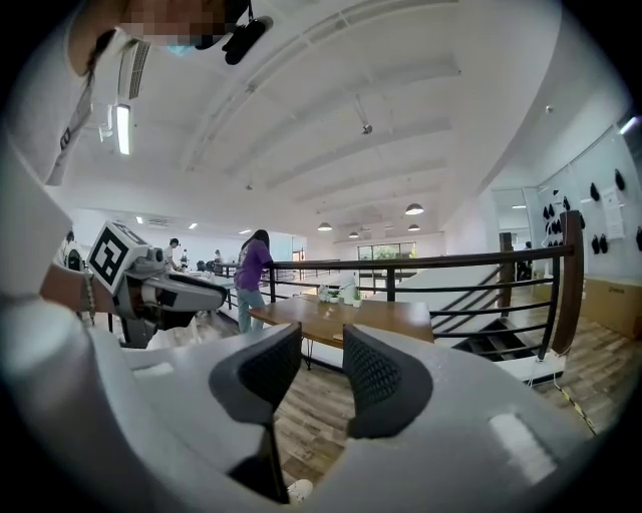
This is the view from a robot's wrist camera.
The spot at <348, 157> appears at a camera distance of 349 centimetres.
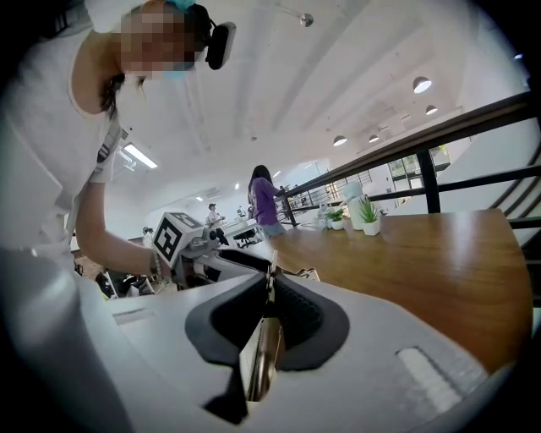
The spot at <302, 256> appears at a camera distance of 45 centimetres.
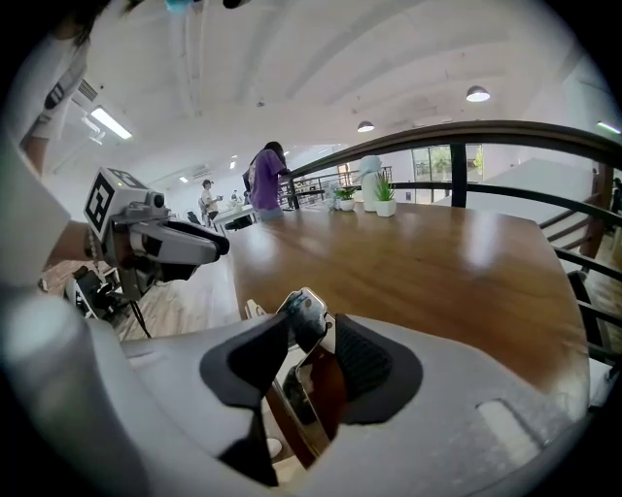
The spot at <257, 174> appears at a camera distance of 130 centimetres.
